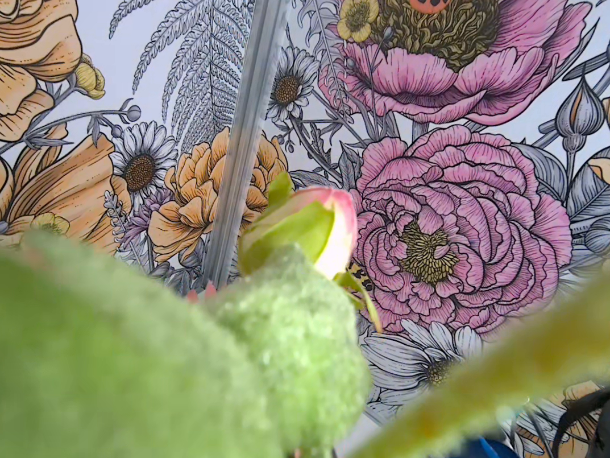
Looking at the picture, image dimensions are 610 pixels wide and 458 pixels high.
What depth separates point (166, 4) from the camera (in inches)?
18.42

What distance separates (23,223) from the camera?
0.431 m

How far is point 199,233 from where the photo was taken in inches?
29.80

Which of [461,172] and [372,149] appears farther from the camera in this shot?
[372,149]

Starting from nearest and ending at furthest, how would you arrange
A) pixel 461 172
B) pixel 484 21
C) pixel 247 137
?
1. pixel 484 21
2. pixel 461 172
3. pixel 247 137

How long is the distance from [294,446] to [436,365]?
65.6 cm

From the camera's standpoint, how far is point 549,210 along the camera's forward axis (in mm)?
519

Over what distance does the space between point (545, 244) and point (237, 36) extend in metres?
0.530

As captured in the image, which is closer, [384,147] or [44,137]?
[44,137]

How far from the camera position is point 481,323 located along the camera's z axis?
0.610 m

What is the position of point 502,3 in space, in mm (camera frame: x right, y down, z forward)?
(239, -255, 480)

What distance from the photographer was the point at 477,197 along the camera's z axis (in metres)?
0.558

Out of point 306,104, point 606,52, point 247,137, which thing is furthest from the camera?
point 247,137

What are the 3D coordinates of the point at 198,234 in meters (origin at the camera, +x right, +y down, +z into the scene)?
(-0.212, 0.012, 0.757)

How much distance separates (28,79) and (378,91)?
0.432m

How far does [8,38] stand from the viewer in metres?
0.348

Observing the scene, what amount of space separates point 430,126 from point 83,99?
44.5 centimetres

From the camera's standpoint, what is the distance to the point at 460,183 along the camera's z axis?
56.4 centimetres

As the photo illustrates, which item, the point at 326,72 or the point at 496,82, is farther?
the point at 326,72

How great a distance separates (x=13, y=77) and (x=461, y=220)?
56.4 centimetres

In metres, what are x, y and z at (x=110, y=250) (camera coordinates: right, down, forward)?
(-0.290, 0.031, 0.567)

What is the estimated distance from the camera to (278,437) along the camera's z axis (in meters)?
0.085

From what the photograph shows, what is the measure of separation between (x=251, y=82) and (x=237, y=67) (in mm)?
30
